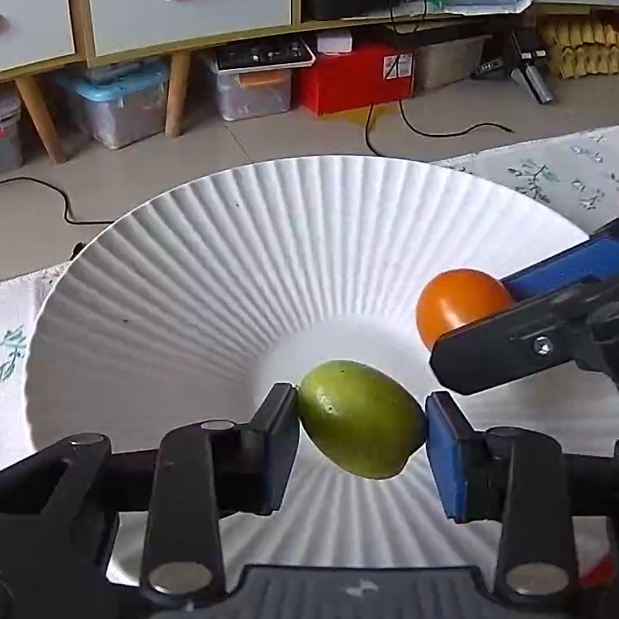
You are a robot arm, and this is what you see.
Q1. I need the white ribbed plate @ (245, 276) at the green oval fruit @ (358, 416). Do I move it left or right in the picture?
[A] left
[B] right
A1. B

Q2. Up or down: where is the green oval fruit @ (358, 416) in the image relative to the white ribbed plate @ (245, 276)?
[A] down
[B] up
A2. A

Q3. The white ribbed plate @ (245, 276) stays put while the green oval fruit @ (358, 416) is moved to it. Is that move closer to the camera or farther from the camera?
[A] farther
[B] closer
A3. A

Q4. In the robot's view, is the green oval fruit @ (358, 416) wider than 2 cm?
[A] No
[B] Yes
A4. B

